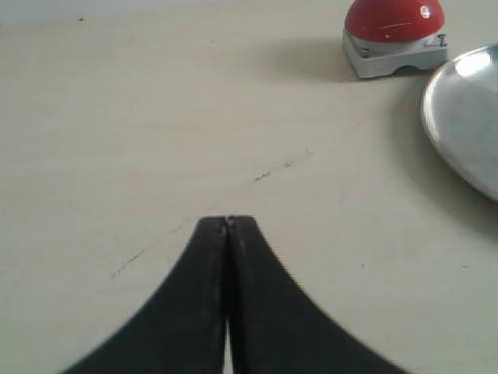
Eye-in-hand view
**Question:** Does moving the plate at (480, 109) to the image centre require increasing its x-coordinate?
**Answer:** no

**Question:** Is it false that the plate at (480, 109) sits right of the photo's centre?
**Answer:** no

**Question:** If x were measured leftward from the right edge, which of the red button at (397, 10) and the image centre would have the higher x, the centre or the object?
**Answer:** the centre

